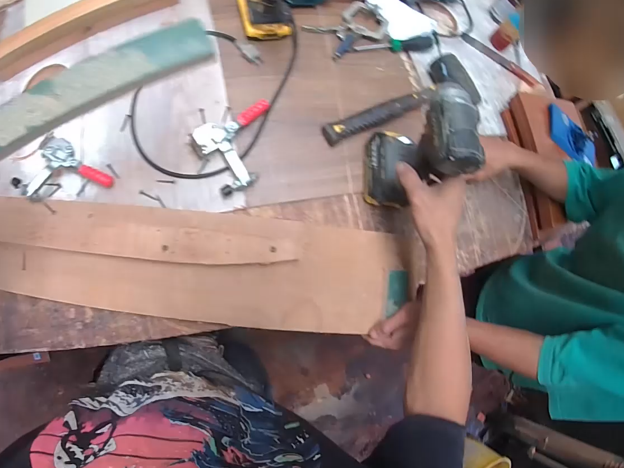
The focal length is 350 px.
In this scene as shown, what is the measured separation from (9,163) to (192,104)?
0.370 metres

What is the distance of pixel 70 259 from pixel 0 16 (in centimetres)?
67.6

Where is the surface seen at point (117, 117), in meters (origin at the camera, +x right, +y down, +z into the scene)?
(-0.311, -0.199, 0.483)

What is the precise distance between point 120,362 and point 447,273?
0.501m

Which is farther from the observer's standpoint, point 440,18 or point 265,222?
point 440,18

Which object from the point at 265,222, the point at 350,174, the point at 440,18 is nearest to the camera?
the point at 265,222

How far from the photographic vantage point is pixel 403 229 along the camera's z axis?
588mm

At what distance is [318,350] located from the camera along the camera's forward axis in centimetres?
134.3

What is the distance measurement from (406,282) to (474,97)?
0.399 meters

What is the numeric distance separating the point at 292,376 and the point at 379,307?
0.919m

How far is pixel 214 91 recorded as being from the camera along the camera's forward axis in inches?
20.78

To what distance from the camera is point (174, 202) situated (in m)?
0.496

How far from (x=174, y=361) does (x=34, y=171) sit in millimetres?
397

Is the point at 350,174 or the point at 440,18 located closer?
the point at 350,174

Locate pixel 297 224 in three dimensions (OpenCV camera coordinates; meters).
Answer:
(-0.020, -0.014, 0.498)

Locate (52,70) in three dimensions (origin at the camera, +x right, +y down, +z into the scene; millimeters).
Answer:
(-454, -315, 450)

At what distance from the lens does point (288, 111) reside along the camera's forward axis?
555 mm

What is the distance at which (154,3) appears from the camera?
503 millimetres

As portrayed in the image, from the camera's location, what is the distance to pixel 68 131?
0.460m

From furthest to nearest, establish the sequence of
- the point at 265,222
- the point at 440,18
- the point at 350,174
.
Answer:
the point at 440,18 → the point at 350,174 → the point at 265,222

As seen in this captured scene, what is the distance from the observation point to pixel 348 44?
60.3 centimetres

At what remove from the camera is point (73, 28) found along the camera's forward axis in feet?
1.466
